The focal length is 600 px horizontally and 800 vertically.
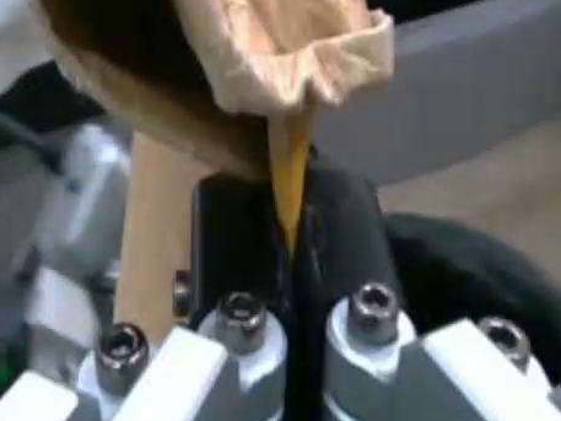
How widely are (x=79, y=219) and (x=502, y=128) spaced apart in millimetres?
833

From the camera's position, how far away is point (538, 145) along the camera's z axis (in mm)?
990

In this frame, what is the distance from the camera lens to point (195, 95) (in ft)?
0.402

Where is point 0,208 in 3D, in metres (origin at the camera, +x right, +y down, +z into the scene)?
(-0.366, -0.002, 0.746)

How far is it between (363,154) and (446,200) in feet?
0.435

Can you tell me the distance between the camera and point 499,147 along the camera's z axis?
98.7 centimetres

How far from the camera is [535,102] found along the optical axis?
1.003 m

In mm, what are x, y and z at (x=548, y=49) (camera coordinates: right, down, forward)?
(411, -189, 968)

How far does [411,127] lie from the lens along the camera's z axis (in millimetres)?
897

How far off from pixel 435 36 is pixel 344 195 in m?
0.770

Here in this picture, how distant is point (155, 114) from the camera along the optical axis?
4.45 inches

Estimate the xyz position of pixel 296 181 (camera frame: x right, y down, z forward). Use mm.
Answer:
(3, -4, 121)

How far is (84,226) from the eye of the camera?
291 mm

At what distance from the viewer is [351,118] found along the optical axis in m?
0.846

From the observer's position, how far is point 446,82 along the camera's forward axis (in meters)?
0.885
